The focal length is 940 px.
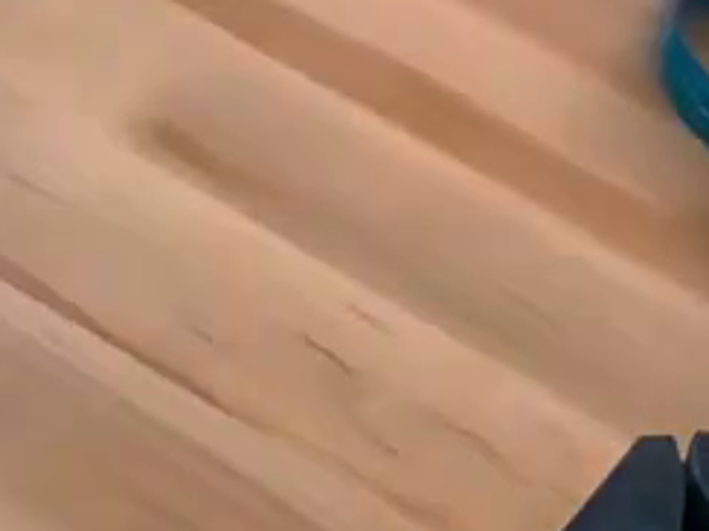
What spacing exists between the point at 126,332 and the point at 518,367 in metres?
0.101

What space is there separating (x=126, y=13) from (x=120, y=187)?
0.054 m

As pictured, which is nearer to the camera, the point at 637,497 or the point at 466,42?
the point at 637,497

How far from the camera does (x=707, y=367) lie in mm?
239

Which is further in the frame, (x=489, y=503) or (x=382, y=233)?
(x=382, y=233)

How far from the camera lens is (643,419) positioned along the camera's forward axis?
0.777 ft

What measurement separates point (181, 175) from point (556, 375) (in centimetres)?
11.6

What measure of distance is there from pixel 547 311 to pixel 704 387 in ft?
0.154

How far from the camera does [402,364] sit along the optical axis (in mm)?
251

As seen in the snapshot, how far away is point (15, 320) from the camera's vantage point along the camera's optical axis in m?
0.270

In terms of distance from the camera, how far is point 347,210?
26.8 centimetres

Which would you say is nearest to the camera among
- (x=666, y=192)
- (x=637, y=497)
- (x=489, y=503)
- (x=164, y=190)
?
(x=637, y=497)

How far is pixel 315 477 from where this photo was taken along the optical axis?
24.5 centimetres

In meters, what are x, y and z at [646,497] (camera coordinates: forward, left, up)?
(0.081, -0.026, -0.021)

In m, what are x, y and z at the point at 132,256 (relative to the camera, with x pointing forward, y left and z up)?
(0.272, 0.056, 0.002)

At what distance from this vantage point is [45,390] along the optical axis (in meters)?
0.263

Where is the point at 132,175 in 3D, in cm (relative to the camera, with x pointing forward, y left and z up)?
(28.0, 5.7, 2.4)

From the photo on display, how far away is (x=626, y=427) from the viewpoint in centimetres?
23.7

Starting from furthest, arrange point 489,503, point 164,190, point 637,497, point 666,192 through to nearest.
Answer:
point 164,190 → point 666,192 → point 489,503 → point 637,497

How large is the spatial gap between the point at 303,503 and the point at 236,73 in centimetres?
12.3

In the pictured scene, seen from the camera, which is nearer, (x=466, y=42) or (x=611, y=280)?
(x=611, y=280)

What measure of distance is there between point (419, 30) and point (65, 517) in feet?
0.528

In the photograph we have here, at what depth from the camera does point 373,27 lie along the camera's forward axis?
0.938 feet
